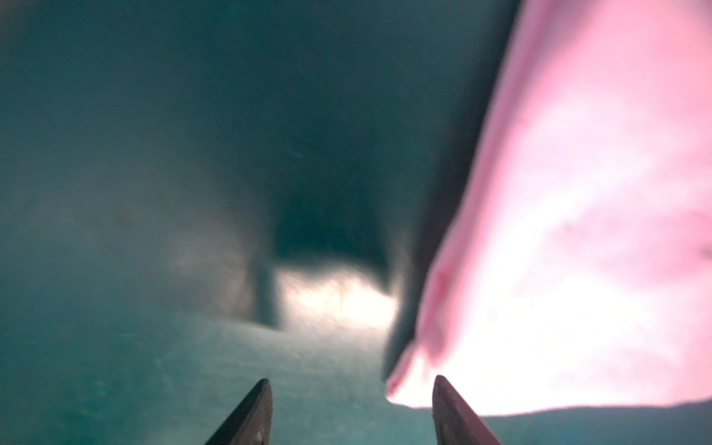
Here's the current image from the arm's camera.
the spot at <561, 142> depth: 0.088 meters
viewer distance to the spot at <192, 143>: 0.082 meters
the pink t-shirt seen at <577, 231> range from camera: 0.102 meters
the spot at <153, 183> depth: 0.085 meters
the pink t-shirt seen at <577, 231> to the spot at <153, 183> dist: 0.161 meters
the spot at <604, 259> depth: 0.108 meters
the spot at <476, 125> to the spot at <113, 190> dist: 0.128 meters
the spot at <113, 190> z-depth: 0.084 meters
